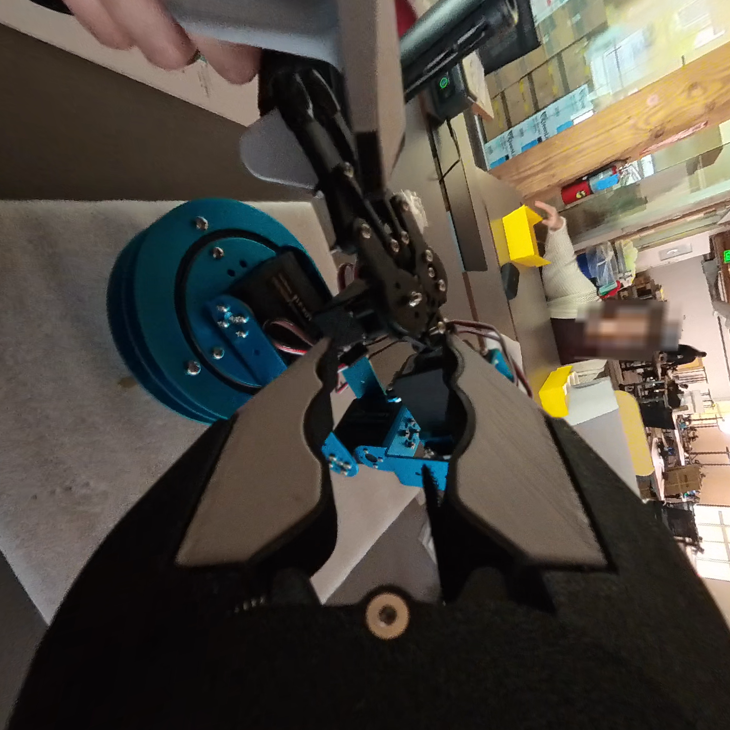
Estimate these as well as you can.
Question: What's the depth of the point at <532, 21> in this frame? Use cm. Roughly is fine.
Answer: 202

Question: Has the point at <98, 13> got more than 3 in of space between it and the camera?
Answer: Yes

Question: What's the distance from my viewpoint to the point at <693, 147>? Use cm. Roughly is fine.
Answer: 294

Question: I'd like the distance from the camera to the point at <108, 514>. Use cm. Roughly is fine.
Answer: 21

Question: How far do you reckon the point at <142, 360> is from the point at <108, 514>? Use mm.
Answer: 97

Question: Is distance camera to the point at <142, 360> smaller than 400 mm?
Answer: Yes

